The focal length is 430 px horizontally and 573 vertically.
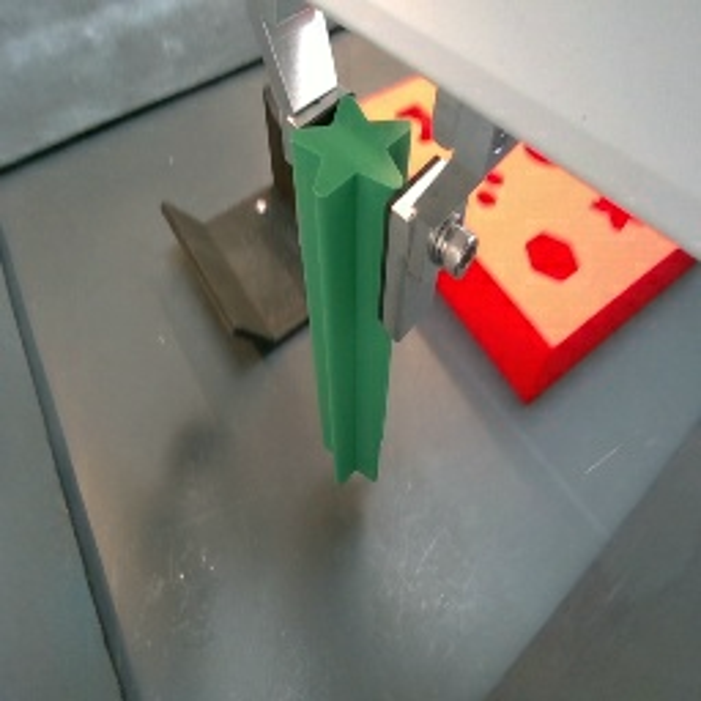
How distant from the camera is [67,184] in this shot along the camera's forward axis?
39.9 cm

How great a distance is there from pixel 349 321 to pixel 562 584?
18.0 cm

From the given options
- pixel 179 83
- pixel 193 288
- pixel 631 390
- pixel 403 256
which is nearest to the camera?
pixel 403 256

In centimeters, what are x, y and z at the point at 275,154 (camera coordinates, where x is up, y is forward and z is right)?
(12.4, 36.1, -5.7)

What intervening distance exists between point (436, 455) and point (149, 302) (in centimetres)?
23.2

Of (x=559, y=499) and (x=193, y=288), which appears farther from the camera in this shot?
(x=193, y=288)

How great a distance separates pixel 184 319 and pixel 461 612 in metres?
0.241

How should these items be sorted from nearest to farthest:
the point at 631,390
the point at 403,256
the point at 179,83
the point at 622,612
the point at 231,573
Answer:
the point at 403,256 → the point at 622,612 → the point at 231,573 → the point at 631,390 → the point at 179,83

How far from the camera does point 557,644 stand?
0.207 m

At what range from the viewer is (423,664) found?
219mm

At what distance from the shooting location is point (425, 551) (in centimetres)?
24.5

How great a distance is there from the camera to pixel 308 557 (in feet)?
0.801

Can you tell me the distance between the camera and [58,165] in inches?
16.26

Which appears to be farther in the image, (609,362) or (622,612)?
(609,362)

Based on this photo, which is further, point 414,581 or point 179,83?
point 179,83

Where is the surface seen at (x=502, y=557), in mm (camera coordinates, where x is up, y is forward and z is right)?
(-89, 243, 91)

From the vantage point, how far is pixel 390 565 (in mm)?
242

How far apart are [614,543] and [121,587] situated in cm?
27.5

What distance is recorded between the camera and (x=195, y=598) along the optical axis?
0.768 feet

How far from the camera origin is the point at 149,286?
0.340m

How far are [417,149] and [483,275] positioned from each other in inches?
4.11

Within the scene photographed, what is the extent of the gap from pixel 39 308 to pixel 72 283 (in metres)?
0.027

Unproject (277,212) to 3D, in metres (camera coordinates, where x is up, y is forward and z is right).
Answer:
(0.089, 0.369, -0.056)
